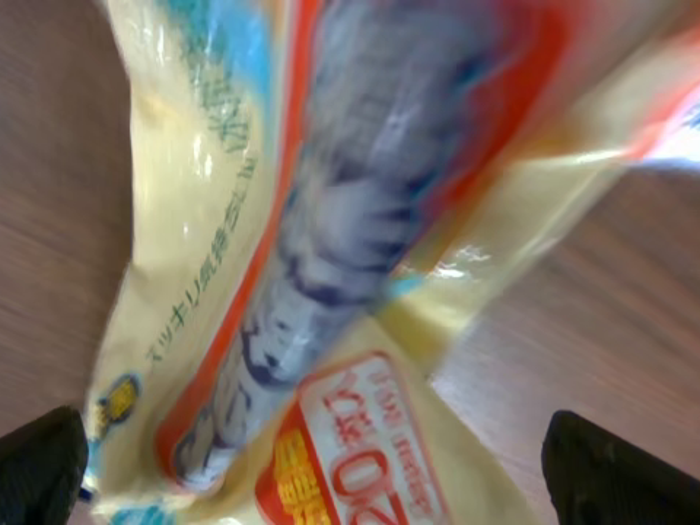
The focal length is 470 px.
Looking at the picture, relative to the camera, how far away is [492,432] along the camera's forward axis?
174 mm

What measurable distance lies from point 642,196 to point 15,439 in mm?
164

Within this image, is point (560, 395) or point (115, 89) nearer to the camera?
point (115, 89)

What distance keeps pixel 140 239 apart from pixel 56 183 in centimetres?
2.7

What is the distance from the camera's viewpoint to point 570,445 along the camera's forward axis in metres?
0.09

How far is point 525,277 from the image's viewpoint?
5.91 inches

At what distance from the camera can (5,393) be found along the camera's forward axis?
0.456 feet

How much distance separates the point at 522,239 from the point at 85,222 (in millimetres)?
124

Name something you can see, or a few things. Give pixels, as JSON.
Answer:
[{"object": "yellow packet", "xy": [289, 292]}]

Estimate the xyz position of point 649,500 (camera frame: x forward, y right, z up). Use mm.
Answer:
(70, 42, -34)

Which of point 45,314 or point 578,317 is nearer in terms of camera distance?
point 45,314

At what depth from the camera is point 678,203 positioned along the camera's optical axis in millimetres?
147

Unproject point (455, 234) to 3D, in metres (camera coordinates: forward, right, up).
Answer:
(0.139, 0.030, 0.008)

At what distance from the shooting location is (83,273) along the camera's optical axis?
128 millimetres

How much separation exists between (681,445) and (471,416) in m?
0.09

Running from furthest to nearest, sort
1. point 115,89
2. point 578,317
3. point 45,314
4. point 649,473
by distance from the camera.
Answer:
point 578,317 → point 45,314 → point 115,89 → point 649,473

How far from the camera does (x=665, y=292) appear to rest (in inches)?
6.30

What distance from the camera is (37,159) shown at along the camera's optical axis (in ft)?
0.37
